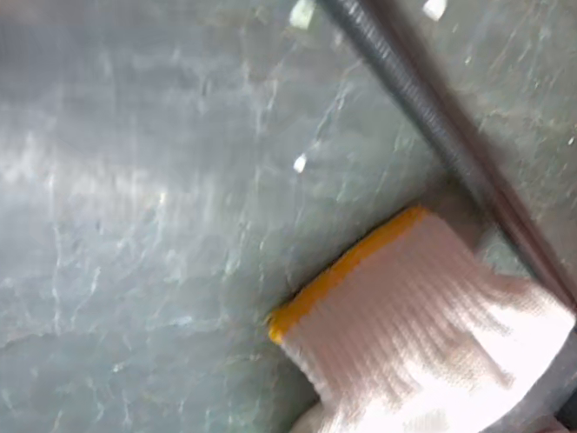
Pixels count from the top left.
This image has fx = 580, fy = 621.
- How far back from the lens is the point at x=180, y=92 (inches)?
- roughly 6.2 inches
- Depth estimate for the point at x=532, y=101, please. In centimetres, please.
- roughly 23.1 centimetres
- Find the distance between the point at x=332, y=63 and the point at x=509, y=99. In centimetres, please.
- roughly 8.9 centimetres
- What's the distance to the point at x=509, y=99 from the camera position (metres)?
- roughly 0.223 metres
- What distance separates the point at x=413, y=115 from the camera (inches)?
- roughly 7.0 inches
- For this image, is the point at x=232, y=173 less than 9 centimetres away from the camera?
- no
